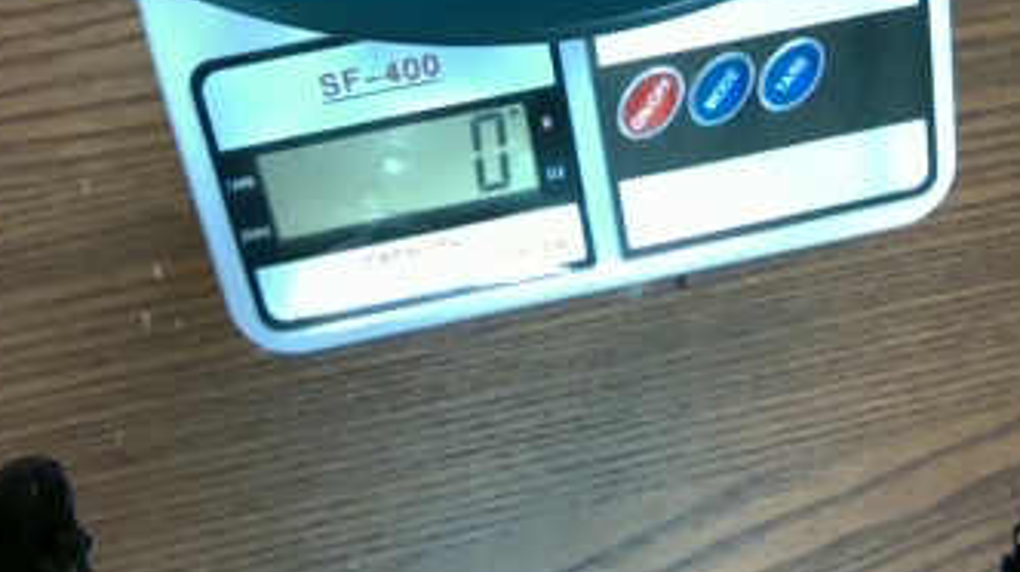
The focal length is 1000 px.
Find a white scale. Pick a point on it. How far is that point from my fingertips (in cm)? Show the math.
Where the fingertips would meet: pixel (562, 519), depth ≈ 9.5 cm
White scale: pixel (434, 182), depth ≈ 19.6 cm
Forward = object depth - fingertip depth = 19.6 - 9.5 = 10.1 cm
Right of the fingertips ≈ -2.6 cm
Down from the fingertips ≈ -3.0 cm
Total distance = sqrt(forward^2 + right^2 + down^2) = sqrt(10.1^2 + (-2.6)^2 + (-3.0)^2) = 10.9 cm
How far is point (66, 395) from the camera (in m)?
0.21
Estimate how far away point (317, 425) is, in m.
0.22
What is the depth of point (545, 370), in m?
0.22
